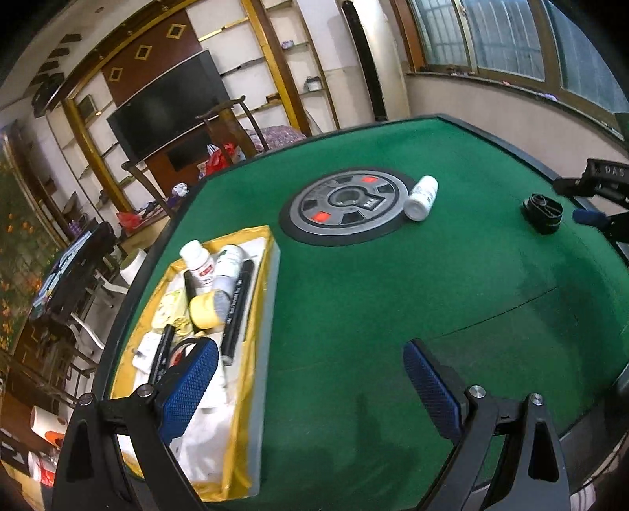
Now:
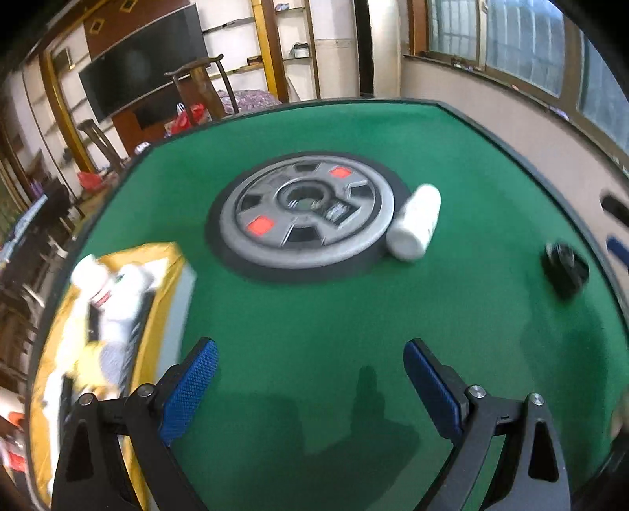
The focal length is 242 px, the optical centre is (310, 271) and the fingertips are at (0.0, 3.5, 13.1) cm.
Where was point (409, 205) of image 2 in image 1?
[415, 188]
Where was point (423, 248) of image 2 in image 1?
[427, 210]
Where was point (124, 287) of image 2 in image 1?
[226, 258]
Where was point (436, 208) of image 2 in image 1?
[432, 187]
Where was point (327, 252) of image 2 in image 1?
[368, 224]
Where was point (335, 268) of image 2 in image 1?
[374, 231]
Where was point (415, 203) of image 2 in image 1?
[419, 186]
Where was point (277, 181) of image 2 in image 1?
[326, 190]
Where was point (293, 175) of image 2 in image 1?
[337, 185]
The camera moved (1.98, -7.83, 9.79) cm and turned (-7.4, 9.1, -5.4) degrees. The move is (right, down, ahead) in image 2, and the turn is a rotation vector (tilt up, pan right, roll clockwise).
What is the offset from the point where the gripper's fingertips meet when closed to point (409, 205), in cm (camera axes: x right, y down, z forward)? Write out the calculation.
In image 1: (415, 188)
Lens distortion: too large to triangulate
Estimated depth ≈ 18.0 cm
Right of the camera ≈ 8.1 cm
Down from the camera ≈ -5.4 cm
Offset = (right, down, depth) − fingertips = (8.1, -5.4, 18.0) − (0.0, 3.5, 13.1) = (8.1, -8.9, 4.9) cm
Between the fingers? no
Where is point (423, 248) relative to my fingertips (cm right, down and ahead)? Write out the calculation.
In image 1: (427, 210)
Lens distortion: too large to triangulate
Estimated depth ≈ 17.2 cm
Right of the camera ≈ 8.8 cm
Down from the camera ≈ -1.8 cm
Offset = (right, down, depth) − fingertips = (8.8, -1.8, 17.2) − (0.0, 3.5, 13.1) = (8.8, -5.3, 4.1) cm
Between the fingers? no
